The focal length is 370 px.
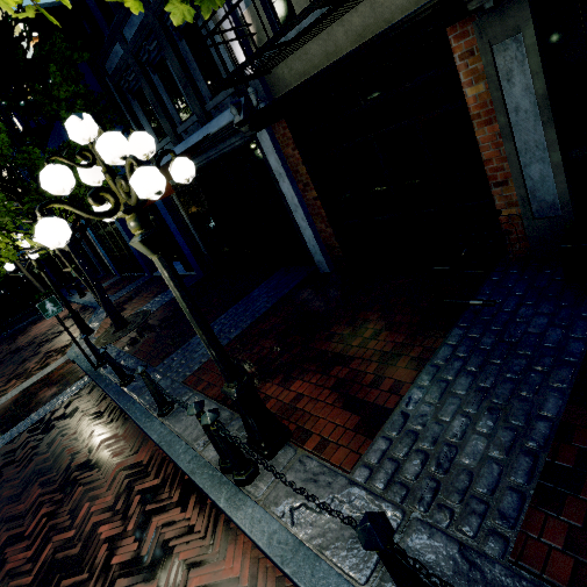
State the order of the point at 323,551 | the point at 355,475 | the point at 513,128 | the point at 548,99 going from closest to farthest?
the point at 323,551 < the point at 355,475 < the point at 548,99 < the point at 513,128

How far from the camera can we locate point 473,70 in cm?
419

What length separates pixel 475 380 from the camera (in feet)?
12.4

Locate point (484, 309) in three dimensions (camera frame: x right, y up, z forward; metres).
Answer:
(2.28, -0.18, 4.64)

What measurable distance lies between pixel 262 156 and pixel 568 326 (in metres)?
5.88

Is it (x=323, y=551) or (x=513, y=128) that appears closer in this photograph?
(x=323, y=551)

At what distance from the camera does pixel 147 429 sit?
18.0ft

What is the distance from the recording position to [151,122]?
9.80 meters

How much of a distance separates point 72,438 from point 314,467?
16.6 ft

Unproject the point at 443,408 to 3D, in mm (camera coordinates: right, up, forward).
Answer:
(1394, -1065, 3666)

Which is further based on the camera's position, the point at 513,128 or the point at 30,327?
the point at 30,327

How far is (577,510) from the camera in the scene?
260cm

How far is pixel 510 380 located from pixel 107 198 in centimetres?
412

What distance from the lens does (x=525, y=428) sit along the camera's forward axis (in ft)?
10.4

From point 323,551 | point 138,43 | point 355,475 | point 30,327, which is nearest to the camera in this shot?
point 323,551

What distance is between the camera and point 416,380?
4110mm

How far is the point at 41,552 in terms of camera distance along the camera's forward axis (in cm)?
446

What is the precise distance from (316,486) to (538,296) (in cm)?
324

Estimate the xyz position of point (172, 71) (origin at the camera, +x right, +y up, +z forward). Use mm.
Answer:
(-2750, 5040, 7952)

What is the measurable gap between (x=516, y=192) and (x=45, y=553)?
7070 mm

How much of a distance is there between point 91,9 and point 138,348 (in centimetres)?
906

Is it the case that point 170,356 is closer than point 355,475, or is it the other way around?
point 355,475

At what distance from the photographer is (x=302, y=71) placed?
235 inches
